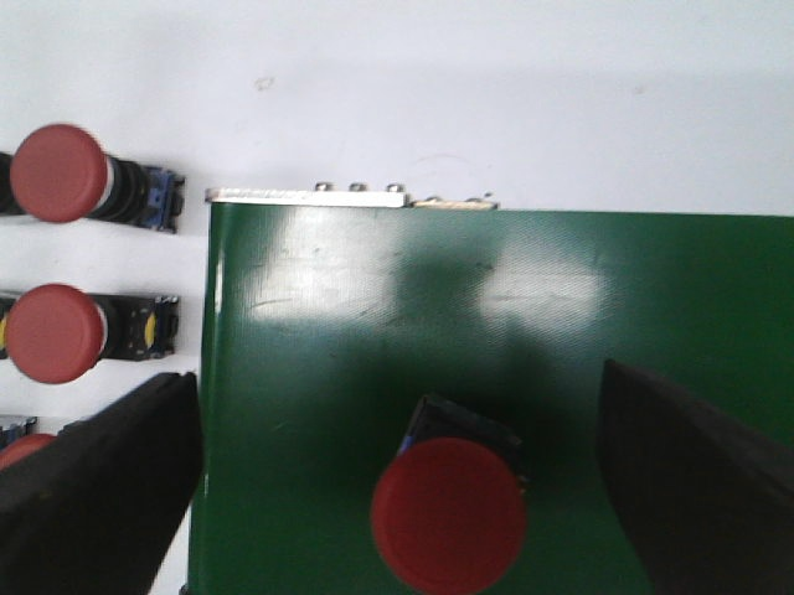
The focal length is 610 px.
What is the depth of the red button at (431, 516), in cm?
14.7
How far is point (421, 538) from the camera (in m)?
0.144
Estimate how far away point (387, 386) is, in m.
0.224
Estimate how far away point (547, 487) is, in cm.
21.8
